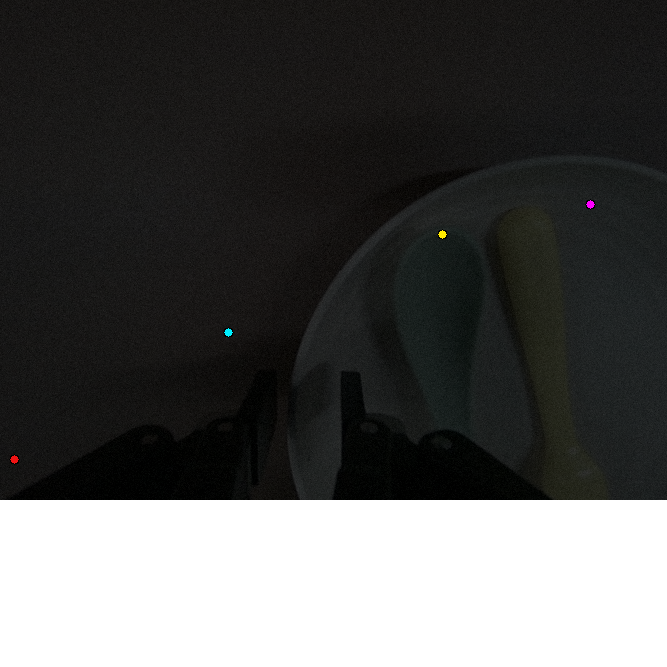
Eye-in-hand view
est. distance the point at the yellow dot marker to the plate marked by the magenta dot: 58 mm
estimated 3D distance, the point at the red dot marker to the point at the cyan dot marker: 106 mm
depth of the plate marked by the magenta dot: 159 mm
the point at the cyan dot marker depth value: 174 mm
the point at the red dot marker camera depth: 176 mm
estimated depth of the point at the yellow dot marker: 157 mm
